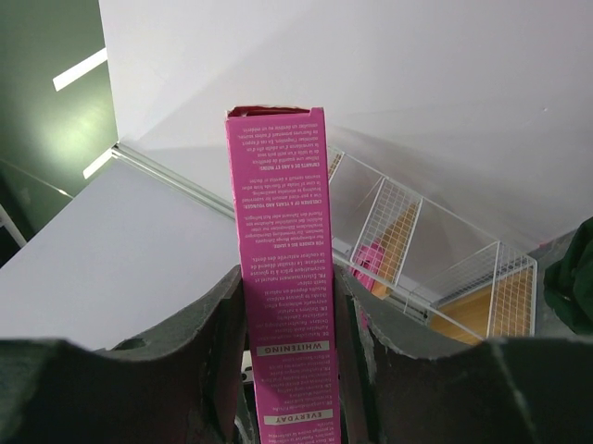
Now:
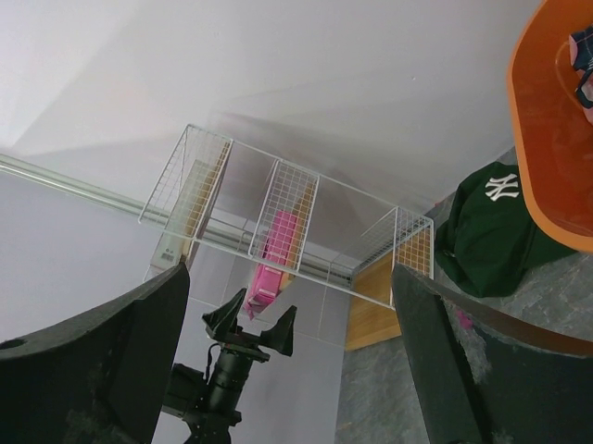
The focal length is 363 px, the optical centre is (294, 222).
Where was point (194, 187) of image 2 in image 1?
hidden
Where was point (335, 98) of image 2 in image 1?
[456, 122]
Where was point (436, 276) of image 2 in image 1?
[539, 318]
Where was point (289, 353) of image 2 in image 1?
hidden
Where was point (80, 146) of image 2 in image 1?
[195, 146]
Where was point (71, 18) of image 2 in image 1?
[223, 31]
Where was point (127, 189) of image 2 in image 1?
[225, 191]
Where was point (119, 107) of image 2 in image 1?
hidden
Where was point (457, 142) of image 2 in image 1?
[581, 180]
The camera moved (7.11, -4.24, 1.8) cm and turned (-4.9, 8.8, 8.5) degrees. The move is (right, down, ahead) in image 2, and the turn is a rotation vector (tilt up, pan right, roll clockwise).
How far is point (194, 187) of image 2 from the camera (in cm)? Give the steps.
In image 1: hidden, so can't triangulate
Depth by eye: about 60.9 cm
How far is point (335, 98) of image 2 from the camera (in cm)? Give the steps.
In image 1: (456, 122)
Lens distortion: small
Without the rotation = (456, 122) rotated by (4.9, -8.8, -8.5) degrees = (379, 75)
Disparity in x = 379 - 335 = 44 px
Pixels from centre = 379 - 294 = 85 px
Depth = (focal length * move right - pixels from centre * move ahead) / disparity = (363 * 7.11 - 85 * 1.8) / 44 = (2580.93 - 153) / 44 = 2427.93 / 44 = 55.2 cm
